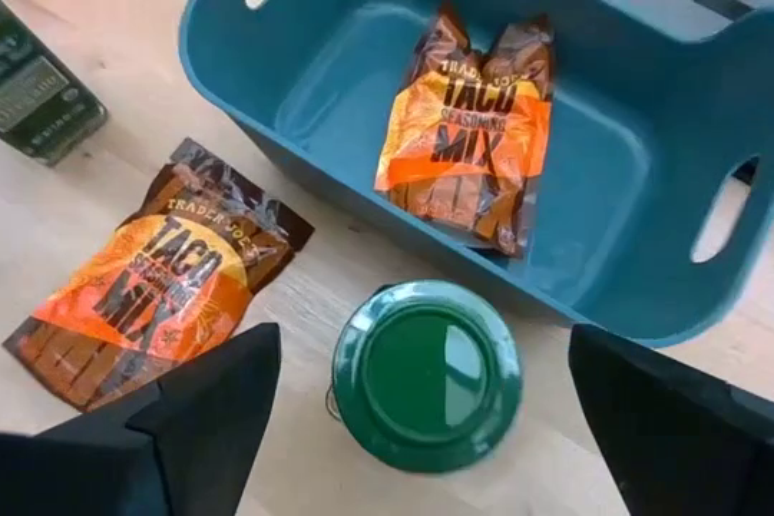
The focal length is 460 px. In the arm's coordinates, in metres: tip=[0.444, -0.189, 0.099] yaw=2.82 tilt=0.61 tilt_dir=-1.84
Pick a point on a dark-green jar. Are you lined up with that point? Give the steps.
Dark-green jar: pixel (424, 376)
Going straight down, the gripper lands at: (426, 338)
Error right in the picture ≈ 0.000 m
Error up in the picture ≈ -0.009 m
Picture right, in the arm's axes = (cos(yaw), sin(yaw)) = (cos(2.82), sin(2.82)) = (-0.949, 0.316)
Picture up, in the arm's axes = (-sin(yaw), cos(yaw)) = (-0.316, -0.949)
Move = error right * picture right + error up * picture up = 0.000 * (-0.949, 0.316) + (-0.009) * (-0.316, -0.949) = (0.003, 0.009) m
Goal = tip + move = (0.444, -0.189) + (0.003, 0.009) = (0.447, -0.180) m
Length of the move = sqrt(0.003^2 + 0.009^2) = 0.009 m
Lined up (within 0.02 m)? 0.009 < 0.02, so yes
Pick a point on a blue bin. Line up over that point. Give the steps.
Blue bin: pixel (638, 215)
Going straight down, the gripper lands at: (426, 338)
Error right in the picture ≈ 0.107 m
Error up in the picture ≈ 0.066 m
Picture right, in the arm's axes = (cos(yaw), sin(yaw)) = (cos(2.82), sin(2.82)) = (-0.949, 0.316)
Picture up, in the arm's axes = (-sin(yaw), cos(yaw)) = (-0.316, -0.949)
Move = error right * picture right + error up * picture up = 0.107 * (-0.949, 0.316) + 0.066 * (-0.316, -0.949) = (-0.122, -0.029) m
Goal = tip + move = (0.444, -0.189) + (-0.122, -0.029) = (0.322, -0.218) m
Length of the move = sqrt((-0.122)^2 + (-0.029)^2) = 0.125 m
Lined up already (within 0.02 m)? 0.125 >= 0.02, so no
